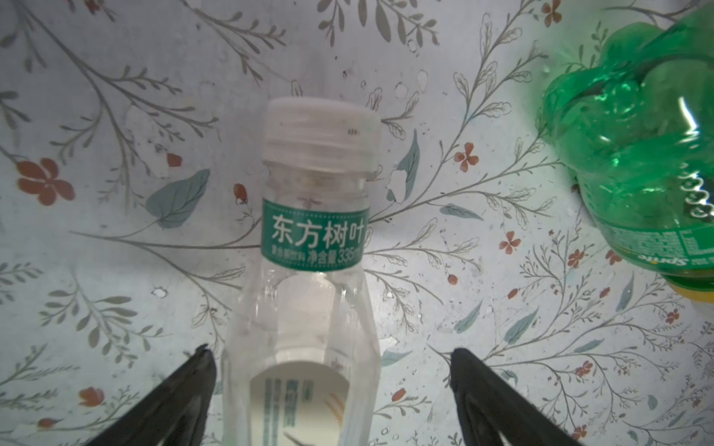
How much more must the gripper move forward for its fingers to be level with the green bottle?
Approx. 4.6 centimetres.
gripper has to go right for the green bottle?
Yes.
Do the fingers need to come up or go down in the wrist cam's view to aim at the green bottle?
Up.
